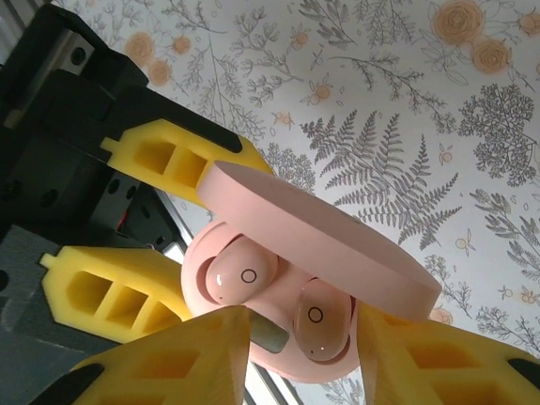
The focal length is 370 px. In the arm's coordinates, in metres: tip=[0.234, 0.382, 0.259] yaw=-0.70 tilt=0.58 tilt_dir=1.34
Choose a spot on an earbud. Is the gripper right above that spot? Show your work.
Earbud: at (244, 268)
Spot straight below the gripper: (305, 318)
Offset right in the picture ≈ -0.014 m
Offset up in the picture ≈ 0.014 m
Picture right, in the arm's axes = (cos(yaw), sin(yaw)) = (cos(-0.70), sin(-0.70)) = (0.765, -0.644)
Picture up, in the arm's axes = (-sin(yaw), cos(yaw)) = (0.644, 0.765)
Move = offset right × picture right + offset up × picture up = -0.014 × (0.765, -0.644) + 0.014 × (0.644, 0.765) = (-0.002, 0.020) m
Target = tip + move = (0.234, 0.382) + (-0.002, 0.020) = (0.232, 0.402) m
Length of the move = √((-0.002)² + 0.020²) = 0.02010 m
Lined up (within 0.02 m)? 0.02010 ≥ 0.02, so no
